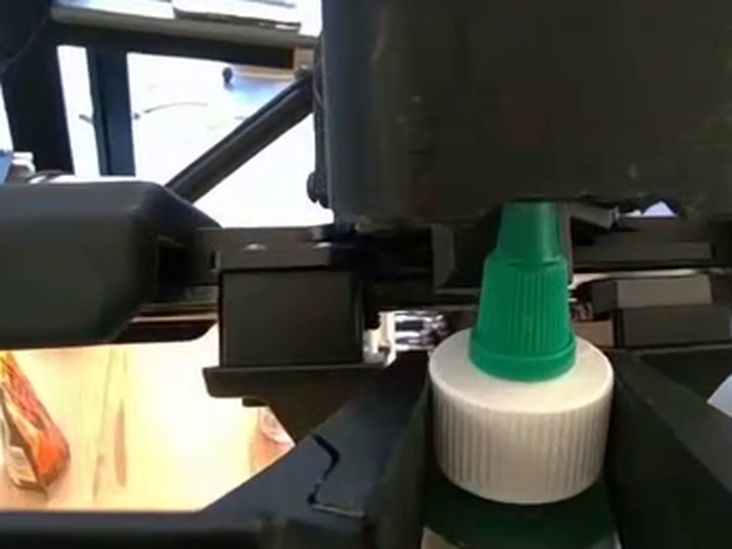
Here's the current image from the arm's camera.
Query: Quick one: depth of the green bottle located at column 520, row 426? (Unit: meters)
Result: 0.084 meters
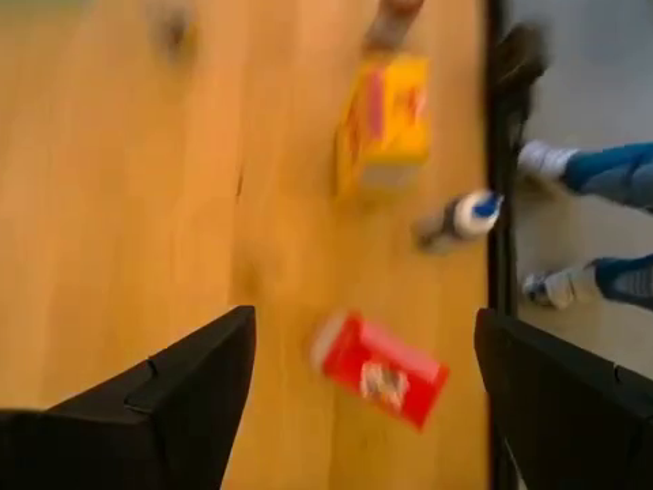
Query: Quick one: depth of pixel column 260, row 255? (Unit: meters)
Result: 0.384 meters
